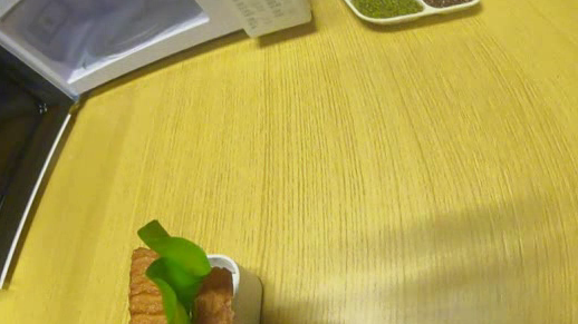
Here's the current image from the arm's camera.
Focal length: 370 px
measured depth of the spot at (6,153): 35.6 centimeters.
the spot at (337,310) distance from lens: 22.4 centimeters.
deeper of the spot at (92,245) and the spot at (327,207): The spot at (92,245).
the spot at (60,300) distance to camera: 28.2 centimeters.
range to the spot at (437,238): 23.2 centimeters.
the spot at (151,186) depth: 33.5 centimeters.
